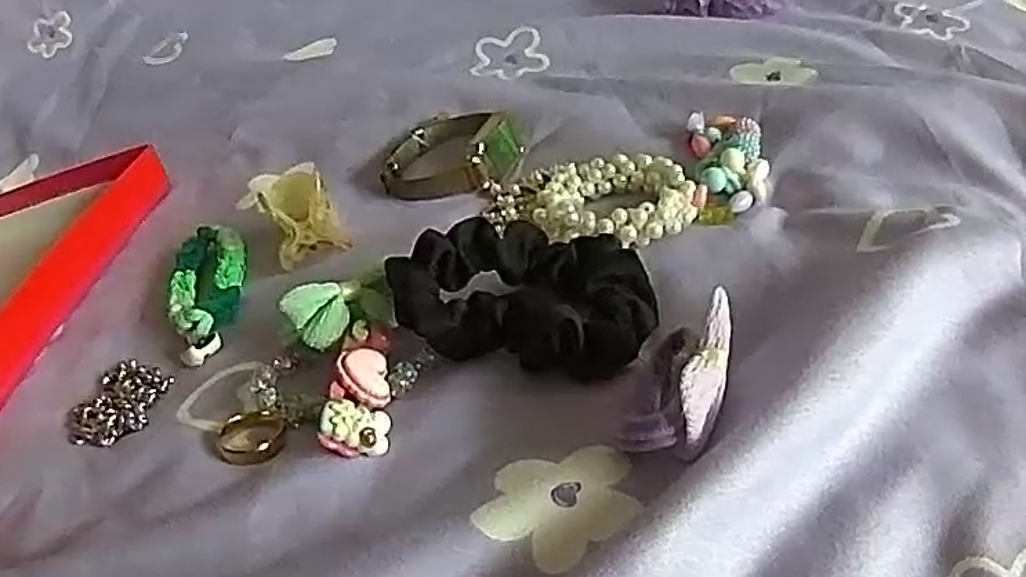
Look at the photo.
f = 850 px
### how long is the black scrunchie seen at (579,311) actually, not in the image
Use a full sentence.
Measured along its longest side, the black scrunchie seen at (579,311) is about 0.086 metres.

